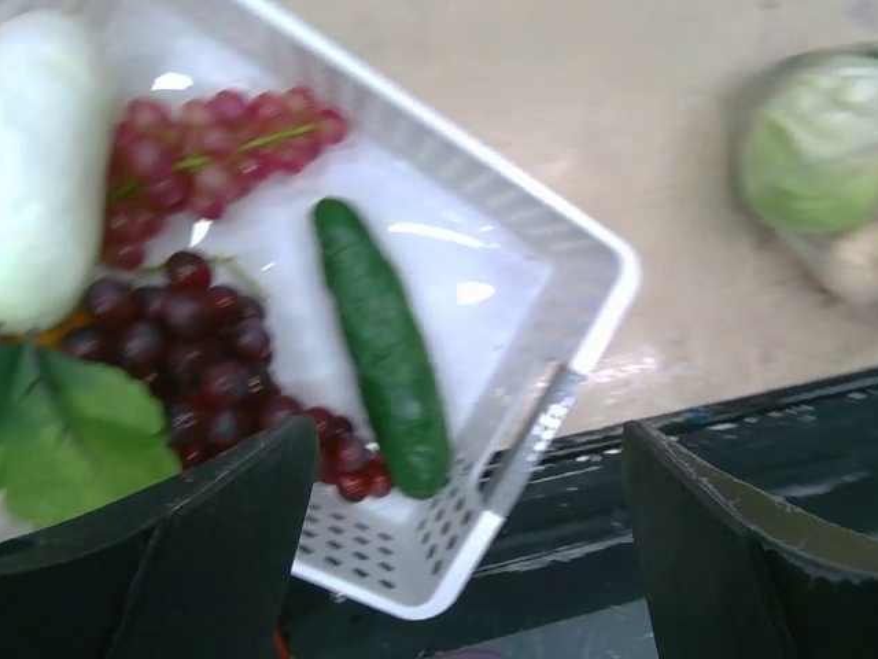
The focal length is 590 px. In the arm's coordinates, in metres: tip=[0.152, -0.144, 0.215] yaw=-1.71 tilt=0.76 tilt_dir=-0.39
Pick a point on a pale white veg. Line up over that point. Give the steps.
Pale white veg: at (18, 147)
Going straight down, the gripper lands at: (409, 345)
Error right in the image ≈ -0.145 m
Error up in the image ≈ 0.083 m
Image right, in the arm's axes = (cos(yaw), sin(yaw)) = (cos(-1.71), sin(-1.71)) = (-0.139, -0.990)
Image up, in the arm's axes = (-sin(yaw), cos(yaw)) = (0.990, -0.139)
Move = error right × image right + error up × image up = -0.145 × (-0.139, -0.990) + 0.083 × (0.990, -0.139) = (0.102, 0.132) m
Target = tip + move = (0.152, -0.144) + (0.102, 0.132) = (0.254, -0.012) m
Length of the move = √(0.102² + 0.132²) = 0.167 m
Lined up before moving (within 0.02 m)? 0.167 ≥ 0.02, so no
